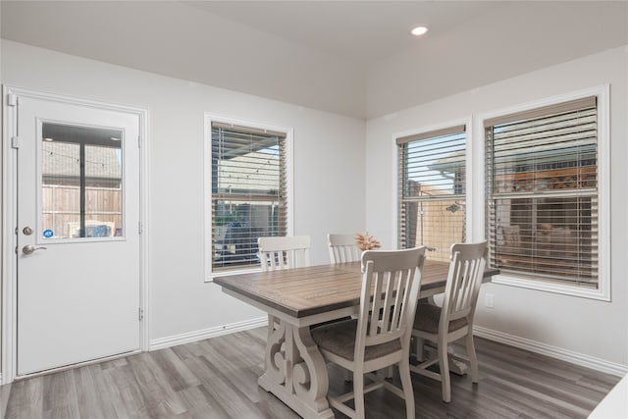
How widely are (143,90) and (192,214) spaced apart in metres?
1.20

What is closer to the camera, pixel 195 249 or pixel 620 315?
pixel 620 315

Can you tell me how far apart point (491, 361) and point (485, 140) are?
2.08 metres

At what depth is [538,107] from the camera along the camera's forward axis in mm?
3119

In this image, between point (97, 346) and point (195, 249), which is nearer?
point (97, 346)

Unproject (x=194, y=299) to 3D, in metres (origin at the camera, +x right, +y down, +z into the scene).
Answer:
(-1.16, 0.88, 3.42)

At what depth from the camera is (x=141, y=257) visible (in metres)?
3.13

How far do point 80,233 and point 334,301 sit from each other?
7.48 feet

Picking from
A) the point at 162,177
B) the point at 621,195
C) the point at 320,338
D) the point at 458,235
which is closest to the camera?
the point at 320,338

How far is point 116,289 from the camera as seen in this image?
9.83 feet

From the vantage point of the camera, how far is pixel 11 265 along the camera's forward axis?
257 cm

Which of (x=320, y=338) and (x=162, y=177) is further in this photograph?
(x=162, y=177)

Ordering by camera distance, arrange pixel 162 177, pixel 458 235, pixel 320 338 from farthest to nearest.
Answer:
pixel 458 235, pixel 162 177, pixel 320 338

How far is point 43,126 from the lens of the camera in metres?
2.71

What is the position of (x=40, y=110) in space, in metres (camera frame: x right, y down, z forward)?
(-2.10, -0.76, 2.69)

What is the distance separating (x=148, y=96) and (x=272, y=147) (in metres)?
1.39

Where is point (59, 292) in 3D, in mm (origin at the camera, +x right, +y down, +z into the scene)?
(-1996, 654, 2746)

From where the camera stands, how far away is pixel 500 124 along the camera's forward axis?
3428 mm

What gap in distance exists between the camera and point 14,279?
101 inches

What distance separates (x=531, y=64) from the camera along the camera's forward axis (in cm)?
307

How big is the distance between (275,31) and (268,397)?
3.06 m

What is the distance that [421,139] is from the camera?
164 inches

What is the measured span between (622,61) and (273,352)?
3.36 metres
